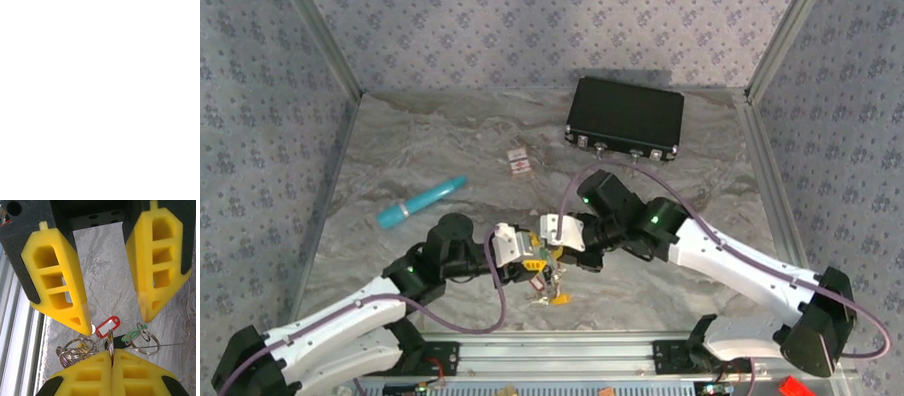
front-most of the red tag seen at (108,323), pixel (94,360)	pixel (94,360)
estimated depth of pixel (190,229) (centimetres)	7.3
camera proximity pixel (47,309) vs the green tag seen at (128,337)	pixel (47,309)
lens-to-pixel (150,288) distance (centimetres)	8.4
